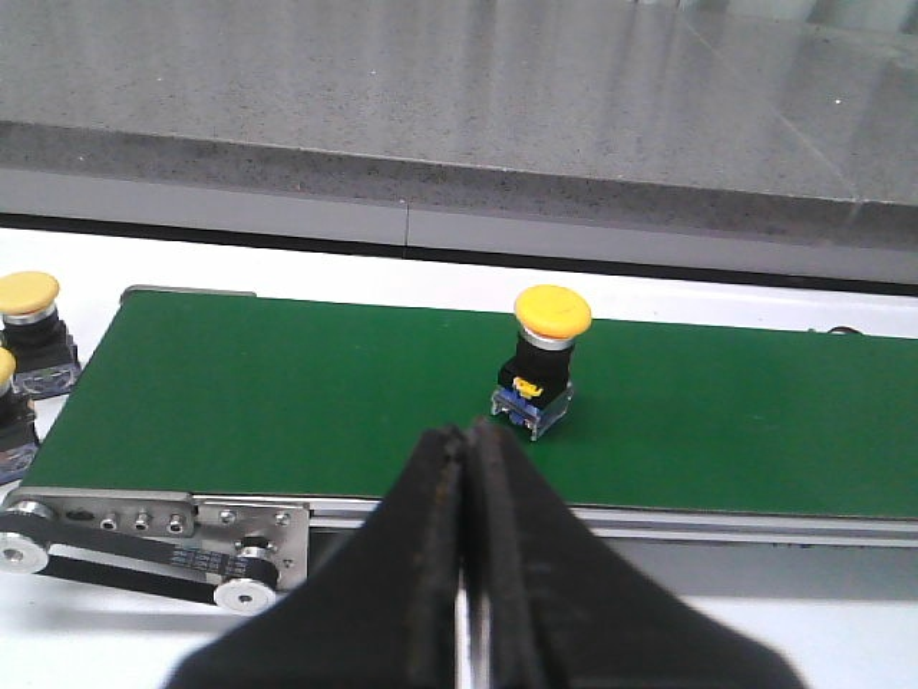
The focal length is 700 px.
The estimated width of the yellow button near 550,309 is 3.6 cm.
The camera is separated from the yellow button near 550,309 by 33.6 cm.
